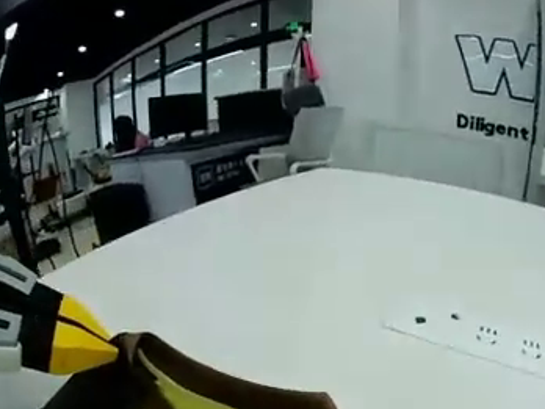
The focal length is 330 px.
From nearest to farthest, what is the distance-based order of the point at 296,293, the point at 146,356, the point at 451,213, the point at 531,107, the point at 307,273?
the point at 146,356 → the point at 296,293 → the point at 307,273 → the point at 451,213 → the point at 531,107

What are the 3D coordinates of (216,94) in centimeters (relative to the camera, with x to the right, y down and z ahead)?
(-73.4, -141.7, 403.5)

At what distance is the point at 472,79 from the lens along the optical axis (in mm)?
1941

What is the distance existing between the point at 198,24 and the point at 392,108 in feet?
10.508

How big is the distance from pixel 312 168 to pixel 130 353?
1784 mm

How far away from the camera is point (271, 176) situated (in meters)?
2.264

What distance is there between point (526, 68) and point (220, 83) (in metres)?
3.314

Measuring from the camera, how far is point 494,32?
1747mm

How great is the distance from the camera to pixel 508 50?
67.65 inches

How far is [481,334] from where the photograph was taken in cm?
21.6

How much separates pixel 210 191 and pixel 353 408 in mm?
2028

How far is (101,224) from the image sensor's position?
2.362m

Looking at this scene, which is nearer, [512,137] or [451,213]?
[451,213]

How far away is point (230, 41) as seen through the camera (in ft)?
12.245

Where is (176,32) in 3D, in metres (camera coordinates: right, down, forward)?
(-1.474, -2.578, 4.241)

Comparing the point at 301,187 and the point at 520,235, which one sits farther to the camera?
the point at 301,187

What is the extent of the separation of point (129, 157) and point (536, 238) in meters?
2.558

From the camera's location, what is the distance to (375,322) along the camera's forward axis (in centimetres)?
25.1

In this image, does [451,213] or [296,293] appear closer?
[296,293]

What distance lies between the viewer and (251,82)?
12.036 ft

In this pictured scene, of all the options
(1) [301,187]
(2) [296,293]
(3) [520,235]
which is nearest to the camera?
(2) [296,293]

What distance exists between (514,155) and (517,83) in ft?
1.764

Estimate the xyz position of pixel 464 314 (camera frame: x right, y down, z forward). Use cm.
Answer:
(17.0, 9.2, 24.6)
